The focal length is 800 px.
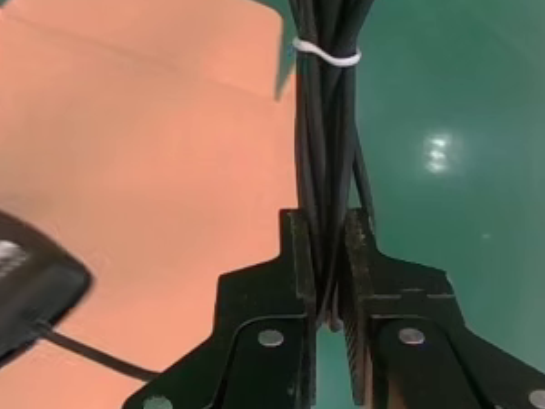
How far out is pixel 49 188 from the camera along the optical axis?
335 millimetres

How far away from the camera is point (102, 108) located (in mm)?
353

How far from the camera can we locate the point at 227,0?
40.0 centimetres

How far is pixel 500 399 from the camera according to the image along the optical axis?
10.1 cm

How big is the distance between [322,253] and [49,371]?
8.64 inches

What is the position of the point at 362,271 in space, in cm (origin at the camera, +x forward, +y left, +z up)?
(13.6, -1.5, -1.2)

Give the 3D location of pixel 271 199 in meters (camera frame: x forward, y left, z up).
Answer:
(0.422, 0.001, 0.003)

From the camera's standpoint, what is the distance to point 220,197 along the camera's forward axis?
0.398m

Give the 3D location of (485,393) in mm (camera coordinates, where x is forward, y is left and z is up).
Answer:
(103, -28, -25)

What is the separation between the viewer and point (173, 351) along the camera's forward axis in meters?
0.377

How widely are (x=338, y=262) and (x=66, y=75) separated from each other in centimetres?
22.6

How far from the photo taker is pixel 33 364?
32.7 cm

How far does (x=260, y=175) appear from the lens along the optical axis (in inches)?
16.46

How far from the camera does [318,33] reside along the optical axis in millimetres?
134
